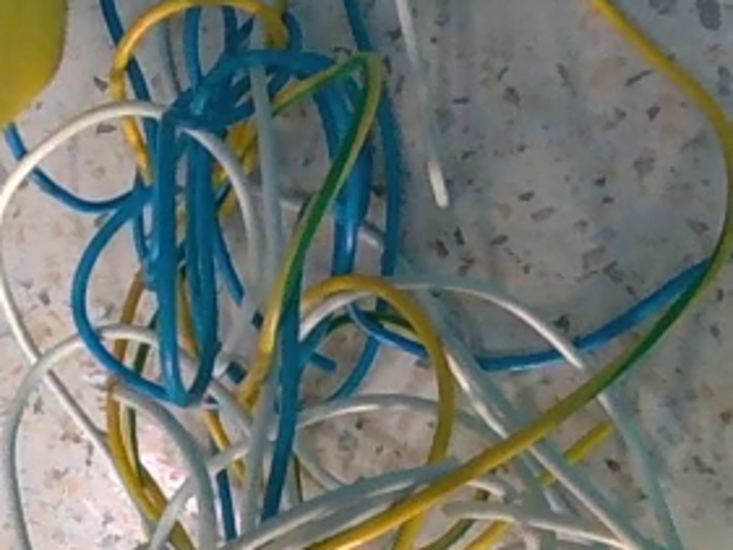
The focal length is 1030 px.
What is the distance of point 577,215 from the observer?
5.60 inches

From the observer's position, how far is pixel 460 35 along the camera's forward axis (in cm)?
14.7

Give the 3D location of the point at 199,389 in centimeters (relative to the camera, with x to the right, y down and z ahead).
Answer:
(-2.3, 1.6, 14.0)

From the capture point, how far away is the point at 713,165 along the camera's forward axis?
137 millimetres

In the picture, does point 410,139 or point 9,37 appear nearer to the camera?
point 9,37

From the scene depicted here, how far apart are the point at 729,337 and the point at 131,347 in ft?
0.290

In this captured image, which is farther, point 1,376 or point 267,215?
point 1,376

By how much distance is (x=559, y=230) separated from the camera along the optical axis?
14.3cm

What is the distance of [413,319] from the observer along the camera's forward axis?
5.27 inches

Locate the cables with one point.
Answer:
[296,379]

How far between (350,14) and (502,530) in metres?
0.077

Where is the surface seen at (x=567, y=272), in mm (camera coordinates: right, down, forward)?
(27, 0, 143)

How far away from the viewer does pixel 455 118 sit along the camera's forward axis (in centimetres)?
14.8

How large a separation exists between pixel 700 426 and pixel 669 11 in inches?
2.18

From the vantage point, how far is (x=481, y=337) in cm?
14.7

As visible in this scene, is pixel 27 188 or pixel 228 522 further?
pixel 27 188

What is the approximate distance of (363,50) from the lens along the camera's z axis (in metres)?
0.149

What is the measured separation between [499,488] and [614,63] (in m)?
0.060
